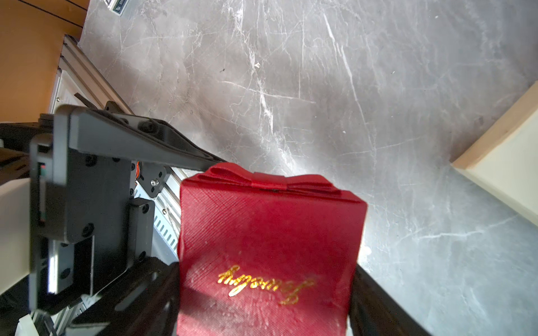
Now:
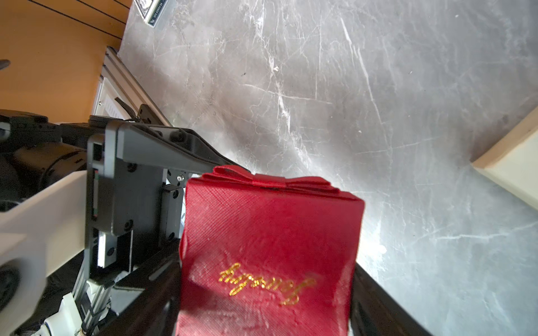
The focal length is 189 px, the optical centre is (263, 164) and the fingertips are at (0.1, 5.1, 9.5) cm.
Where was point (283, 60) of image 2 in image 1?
[265, 56]
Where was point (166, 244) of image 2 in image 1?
[136, 265]
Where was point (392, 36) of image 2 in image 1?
[375, 34]
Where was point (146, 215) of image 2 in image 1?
[111, 228]
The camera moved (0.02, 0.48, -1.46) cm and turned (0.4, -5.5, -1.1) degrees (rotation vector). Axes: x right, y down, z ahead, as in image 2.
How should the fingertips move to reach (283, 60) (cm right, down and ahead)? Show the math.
Same point in image 1: (265, 56)
Lens distortion: small
Corrected for the turn = (265, 56) rotated by (-0.4, 5.5, 1.1) degrees = (285, 57)
Shift in y = 57 − 60 = -3 px, too small to triangulate
Depth ≈ 25.7 cm
Right of the camera ≈ 2.8 cm
Down from the camera ≈ -13.2 cm
From the fingertips = (right, down, depth) − fingertips = (2.8, -13.2, 25.7) − (0.1, 5.1, 9.5) = (2.7, -18.3, 16.2) cm
Between the fingers? no
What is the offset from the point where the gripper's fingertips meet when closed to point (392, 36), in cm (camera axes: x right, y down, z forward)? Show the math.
Same point in image 1: (375, 34)
Lens distortion: small
Corrected for the turn = (375, 34) rotated by (-0.4, 5.5, 1.1) degrees = (403, 30)
Shift in x = 403 − 392 = 11 px
Pixels from centre = 403 − 263 = 140 px
Depth = (focal length × move right − pixels from centre × move ahead) / shift = (189 × 0.02 − 140 × (-1.46)) / 11 = (3.78 − (-204.4)) / 11 = 208.18 / 11 = 18.9 cm
Right of the camera ≈ 13.0 cm
Down from the camera ≈ -12.0 cm
From the fingertips = (right, down, depth) − fingertips = (13.0, -12.0, 18.9) − (0.1, 5.1, 9.5) = (12.9, -17.1, 9.4) cm
Between the fingers? no
